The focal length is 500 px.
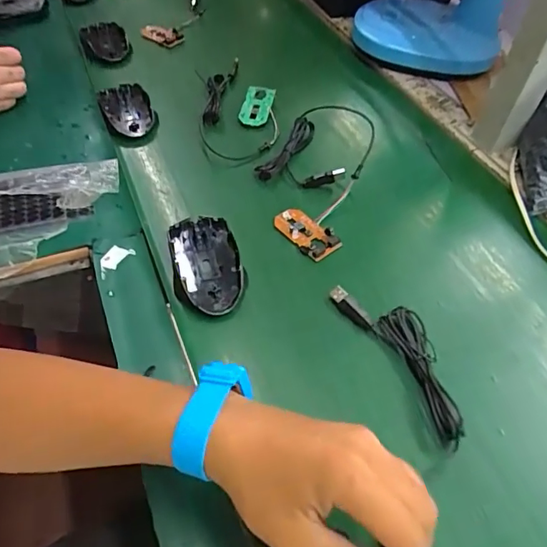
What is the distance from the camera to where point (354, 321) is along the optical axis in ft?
1.447

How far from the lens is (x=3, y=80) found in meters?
0.563

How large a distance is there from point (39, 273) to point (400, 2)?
0.662 metres

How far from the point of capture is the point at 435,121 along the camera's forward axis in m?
0.653

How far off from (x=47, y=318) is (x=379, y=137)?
1.731 ft

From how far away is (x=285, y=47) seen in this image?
2.935ft

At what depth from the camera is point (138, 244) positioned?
47.1 centimetres

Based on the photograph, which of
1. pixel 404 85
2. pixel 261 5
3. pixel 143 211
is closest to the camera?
pixel 143 211

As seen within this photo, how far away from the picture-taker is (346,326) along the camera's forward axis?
1.456ft

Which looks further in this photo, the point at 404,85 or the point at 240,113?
the point at 404,85

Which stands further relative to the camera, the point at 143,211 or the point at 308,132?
the point at 308,132

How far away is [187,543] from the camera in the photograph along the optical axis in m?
0.326

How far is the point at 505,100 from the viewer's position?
1.846 ft

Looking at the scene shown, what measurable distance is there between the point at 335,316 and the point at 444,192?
25.5 centimetres

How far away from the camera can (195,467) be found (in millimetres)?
281

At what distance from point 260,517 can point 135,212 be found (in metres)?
0.334

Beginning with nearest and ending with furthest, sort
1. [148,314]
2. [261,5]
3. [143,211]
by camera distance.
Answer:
[148,314] < [143,211] < [261,5]

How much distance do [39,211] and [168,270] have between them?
0.492ft

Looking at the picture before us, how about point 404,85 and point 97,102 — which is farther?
point 404,85

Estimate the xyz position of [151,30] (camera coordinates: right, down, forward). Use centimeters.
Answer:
(-19.0, -37.9, 74.0)

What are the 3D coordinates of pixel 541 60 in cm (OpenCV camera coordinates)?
(27.2, -21.8, 51.2)

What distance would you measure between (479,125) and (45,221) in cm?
51.0

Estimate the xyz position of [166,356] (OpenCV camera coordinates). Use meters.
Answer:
(-0.088, 0.067, 0.403)
